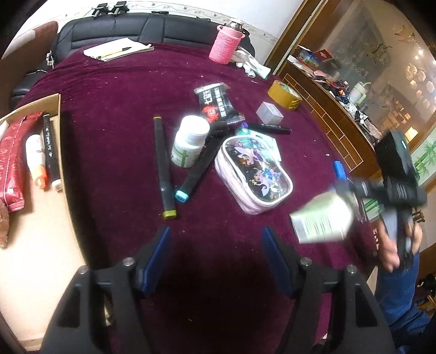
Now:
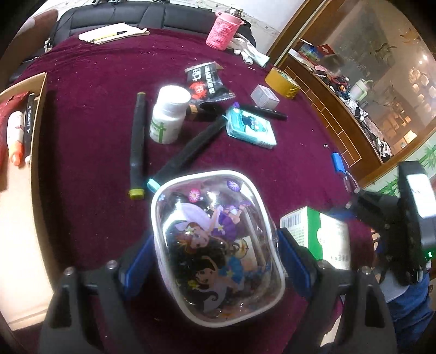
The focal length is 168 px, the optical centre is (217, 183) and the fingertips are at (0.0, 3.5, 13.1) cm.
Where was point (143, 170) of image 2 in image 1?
[172, 193]
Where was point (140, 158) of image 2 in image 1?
[168, 182]
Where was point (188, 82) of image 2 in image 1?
[200, 105]
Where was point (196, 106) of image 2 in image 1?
[210, 129]
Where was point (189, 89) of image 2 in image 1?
[202, 114]
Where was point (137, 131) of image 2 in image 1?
[161, 157]
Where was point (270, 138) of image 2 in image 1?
[275, 154]
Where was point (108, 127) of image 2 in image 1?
[131, 151]
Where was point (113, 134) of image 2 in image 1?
[138, 159]
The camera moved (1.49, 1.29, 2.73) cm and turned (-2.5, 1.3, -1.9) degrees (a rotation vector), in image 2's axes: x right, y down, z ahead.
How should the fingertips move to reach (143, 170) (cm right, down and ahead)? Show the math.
Same point in image 1: (172, 193)
Lens distortion: too large to triangulate
Estimated depth ≈ 13.9 cm
Right of the camera ≈ -6.6 cm
Down from the camera ≈ -1.1 cm
From the fingertips = (right, down, depth) - fingertips = (-6.6, -1.1, 13.9) - (0.0, 3.5, 13.1) = (-6.6, -4.6, 0.8) cm
If I closed now, would that point be between the fingertips? no
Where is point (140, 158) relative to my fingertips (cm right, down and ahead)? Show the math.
Same point in image 1: (168, 182)
Lens distortion: too large to triangulate
Estimated depth ≈ 14.0 cm
Right of the camera ≈ -7.0 cm
Down from the camera ≈ -2.3 cm
From the fingertips = (right, down, depth) - fingertips = (-7.0, -2.3, 14.0) - (0.0, 3.5, 13.1) = (-7.0, -5.8, 0.9) cm
If I closed now, would that point be between the fingertips? no
